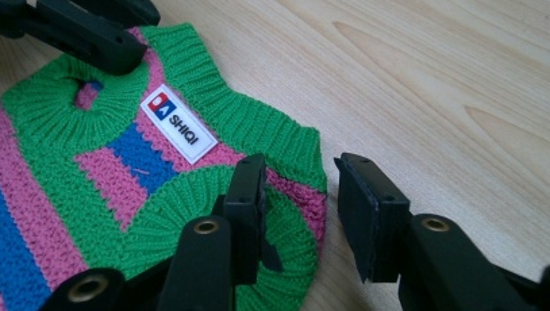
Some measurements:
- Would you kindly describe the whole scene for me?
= A knitted garment in green, pink and blue lies on a pale wood-grain surface, with a small white label reading "SHIQI" near its top edge. Black gripper parts reach in from the bottom of the photo, with one jaw over the garment and another just to its right. Another black mechanical part is visible at the top left.
- Of the two, the point at (x=273, y=225) and the point at (x=439, y=114), which one is farther back?
= point at (x=439, y=114)
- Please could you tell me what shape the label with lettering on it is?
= The label is rectangular.
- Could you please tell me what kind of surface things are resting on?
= They are resting on a light surface with a wood-grain pattern.
- Tell me how far it is between the white label at (x=180, y=123) and the sweater at (x=73, y=171). In centimetres, please.
= 5.2
